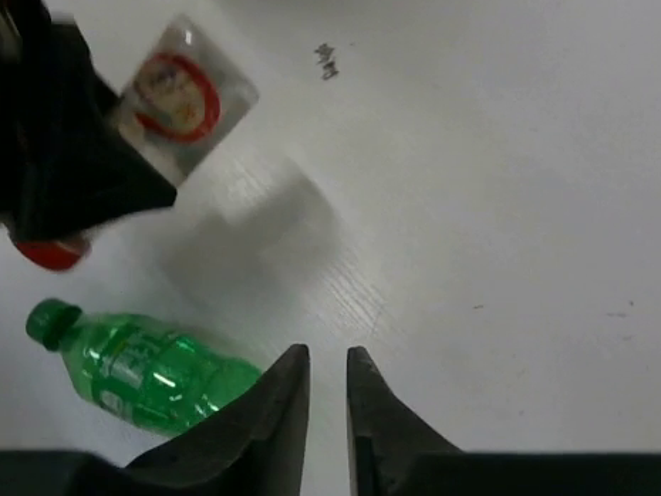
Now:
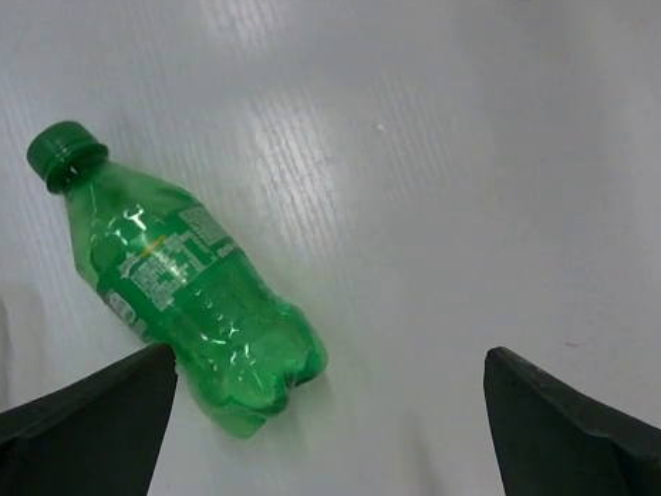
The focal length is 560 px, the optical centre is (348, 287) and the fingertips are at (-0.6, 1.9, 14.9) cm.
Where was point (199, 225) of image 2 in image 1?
[150, 325]
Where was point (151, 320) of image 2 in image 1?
[133, 399]
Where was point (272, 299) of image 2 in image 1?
[216, 357]
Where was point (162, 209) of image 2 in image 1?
[119, 323]
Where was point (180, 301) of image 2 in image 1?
[147, 379]
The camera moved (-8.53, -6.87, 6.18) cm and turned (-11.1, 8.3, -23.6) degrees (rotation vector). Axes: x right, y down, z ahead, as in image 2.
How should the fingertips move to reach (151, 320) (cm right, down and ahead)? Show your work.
Match in image 1: (133, 399)
Lens distortion: small
Without the rotation = (133, 399) rotated by (11.1, -8.3, 23.6) degrees = (30, 177)
Disparity in y = 177 - 320 = -143 px
Pixels from centre = 177 - 287 = -110 px
Depth = (focal length * move down - pixels from centre * move ahead) / disparity = (560 * (-6.87) - (-110) * 6.18) / (-143) = (-3847.2 - (-679.8)) / (-143) = -3167.4 / (-143) = 22.1 cm
Right of the camera = (x - centre x) * depth / focal length = (151 - 348) * 22.1 / 560 = -7.8 cm
Down from the camera = (y - centre y) * depth / focal length = (320 - 287) * 22.1 / 560 = 1.3 cm
From the fingertips = (right, down, depth) - fingertips = (-7.8, 1.3, 22.1) - (-0.6, 1.9, 14.9) = (-7.2, -0.6, 7.2) cm
Is that point where the fingertips would close? no
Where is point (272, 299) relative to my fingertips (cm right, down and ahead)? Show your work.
Match in image 1: (216, 357)
Lens distortion: small
Without the rotation = (216, 357) rotated by (11.1, -8.3, 23.6) degrees = (132, 173)
Disparity in x = 132 - 272 = -140 px
Pixels from centre = 132 - 348 = -216 px
Depth = (focal length * move right - pixels from centre * move ahead) / disparity = (560 * (-8.53) - (-216) * 6.18) / (-140) = (-4776.8 - (-1334.88)) / (-140) = -3441.92 / (-140) = 24.6 cm
Right of the camera = (x - centre x) * depth / focal length = (272 - 348) * 24.6 / 560 = -3.3 cm
Down from the camera = (y - centre y) * depth / focal length = (299 - 287) * 24.6 / 560 = 0.5 cm
From the fingertips = (right, down, depth) - fingertips = (-3.3, 0.5, 24.6) - (-0.6, 1.9, 14.9) = (-2.7, -1.4, 9.7) cm
Is that point where the fingertips would close? no
